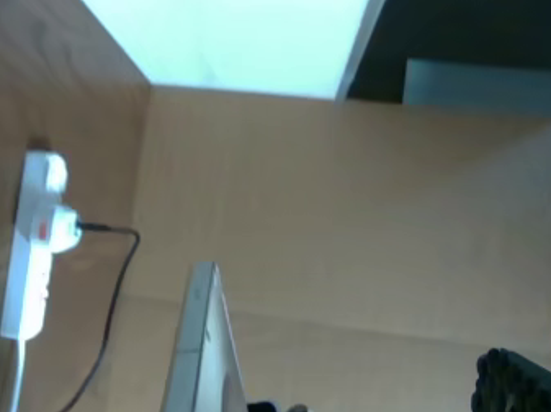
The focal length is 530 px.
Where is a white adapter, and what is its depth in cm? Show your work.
Position in the image: (44, 236)
Edge pixels: (32, 337), (58, 154)
Size in the image = √((58 − 32)² + (337 − 154)²) = 185 px
True size ≈ 20.9 cm
Depth = focal length × true size / size in the image = 530 × 20.9 / 185 = 59.9 cm
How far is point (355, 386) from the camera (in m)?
0.912
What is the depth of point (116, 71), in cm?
85.5
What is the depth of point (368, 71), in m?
0.975
